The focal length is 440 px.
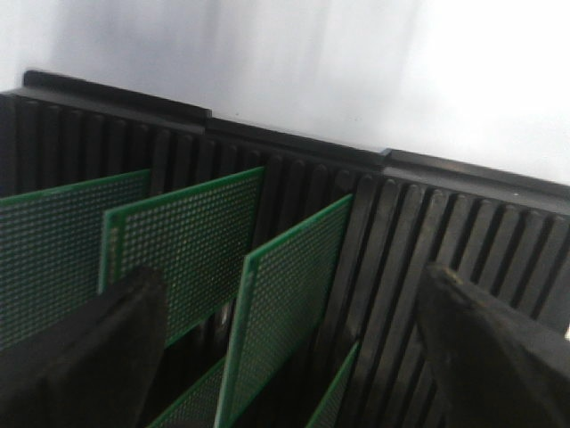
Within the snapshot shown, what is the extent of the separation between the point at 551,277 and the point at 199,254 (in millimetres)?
139

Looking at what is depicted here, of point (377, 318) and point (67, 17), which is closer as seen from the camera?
point (377, 318)

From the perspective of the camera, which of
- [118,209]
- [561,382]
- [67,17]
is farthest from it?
[67,17]

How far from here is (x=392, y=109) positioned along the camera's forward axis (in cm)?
20.2

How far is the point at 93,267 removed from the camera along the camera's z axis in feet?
0.557

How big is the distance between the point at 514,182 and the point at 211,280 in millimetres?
142

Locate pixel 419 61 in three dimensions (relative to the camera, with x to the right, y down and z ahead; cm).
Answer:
(6.0, -5.9, 19.7)

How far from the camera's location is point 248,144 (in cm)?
18.1

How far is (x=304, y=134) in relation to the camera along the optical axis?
20.9cm

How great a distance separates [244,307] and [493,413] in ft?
0.213

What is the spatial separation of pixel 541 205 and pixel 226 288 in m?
0.132

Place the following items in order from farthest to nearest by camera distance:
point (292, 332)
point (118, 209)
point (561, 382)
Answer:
point (292, 332) > point (118, 209) > point (561, 382)

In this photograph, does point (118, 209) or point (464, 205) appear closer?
point (118, 209)

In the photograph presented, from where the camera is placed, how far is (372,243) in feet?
0.595

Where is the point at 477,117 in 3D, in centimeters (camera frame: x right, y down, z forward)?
(8.7, -3.5, 19.9)

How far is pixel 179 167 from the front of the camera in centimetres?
18.1

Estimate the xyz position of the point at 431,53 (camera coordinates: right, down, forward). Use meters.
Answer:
(0.065, -0.062, 0.196)

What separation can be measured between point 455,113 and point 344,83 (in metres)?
0.052

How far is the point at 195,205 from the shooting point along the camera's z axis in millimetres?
144

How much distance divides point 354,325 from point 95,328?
13.5 centimetres

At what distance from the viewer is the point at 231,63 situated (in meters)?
0.206

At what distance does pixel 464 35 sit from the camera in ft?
0.633
